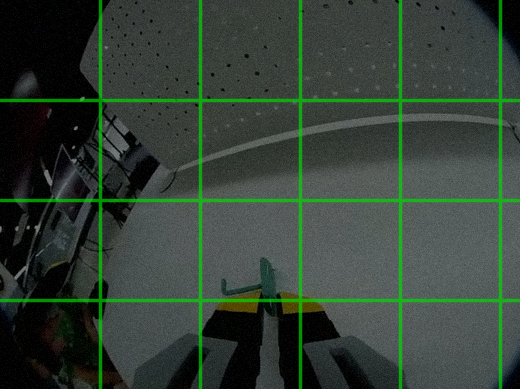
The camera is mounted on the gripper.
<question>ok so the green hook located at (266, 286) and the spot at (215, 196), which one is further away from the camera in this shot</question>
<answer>The spot at (215, 196)</answer>
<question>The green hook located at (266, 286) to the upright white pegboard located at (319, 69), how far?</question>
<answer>Approximately 21.2 centimeters</answer>
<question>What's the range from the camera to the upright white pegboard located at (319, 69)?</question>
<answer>Approximately 15.9 centimeters</answer>
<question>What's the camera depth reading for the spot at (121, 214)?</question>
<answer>Approximately 65.9 centimeters</answer>
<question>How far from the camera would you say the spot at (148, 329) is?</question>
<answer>Approximately 15.2 centimeters</answer>
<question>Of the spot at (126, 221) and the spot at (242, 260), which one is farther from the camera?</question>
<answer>The spot at (126, 221)</answer>
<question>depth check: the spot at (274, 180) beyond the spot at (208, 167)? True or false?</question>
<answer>False</answer>
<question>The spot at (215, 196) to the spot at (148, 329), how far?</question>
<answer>Approximately 20.4 centimeters</answer>
